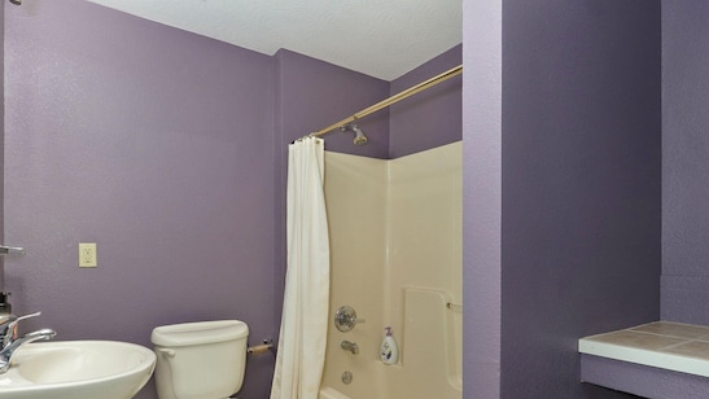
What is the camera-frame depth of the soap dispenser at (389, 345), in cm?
232.4
